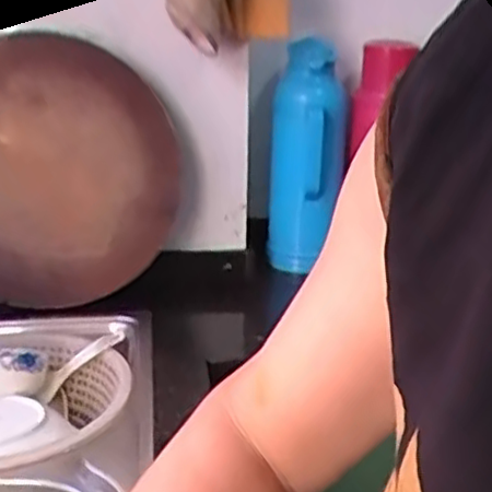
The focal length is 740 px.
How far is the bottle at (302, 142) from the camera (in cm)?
118.9
